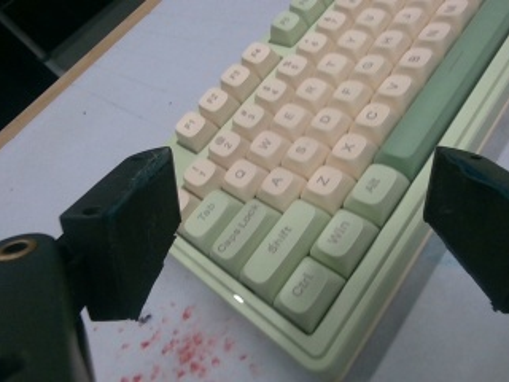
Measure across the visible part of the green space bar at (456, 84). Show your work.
Real span ≈ 1.7 cm
Edge pixels: (436, 71), (468, 92)
Span in the image = √((468 - 436)² + (92 - 71)²) = 38 px
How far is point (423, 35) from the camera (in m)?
0.167
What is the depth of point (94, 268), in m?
0.072
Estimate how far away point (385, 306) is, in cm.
13.1
